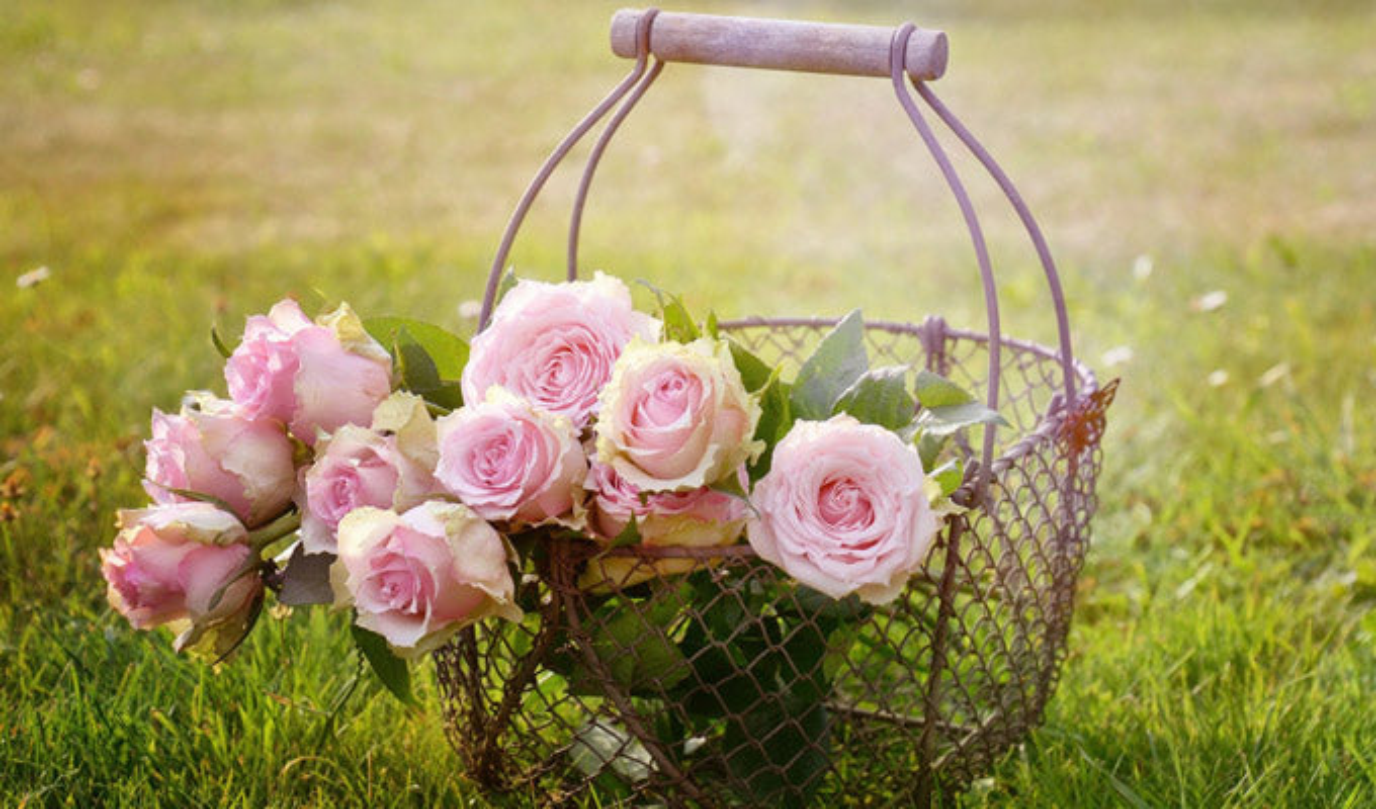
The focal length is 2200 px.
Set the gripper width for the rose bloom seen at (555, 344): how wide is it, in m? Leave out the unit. 0.061
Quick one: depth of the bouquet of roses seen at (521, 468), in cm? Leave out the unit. 66.7
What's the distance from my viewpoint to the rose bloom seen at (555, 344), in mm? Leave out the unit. 697
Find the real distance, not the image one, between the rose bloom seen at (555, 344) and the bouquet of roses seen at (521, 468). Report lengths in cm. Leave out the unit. 4.9
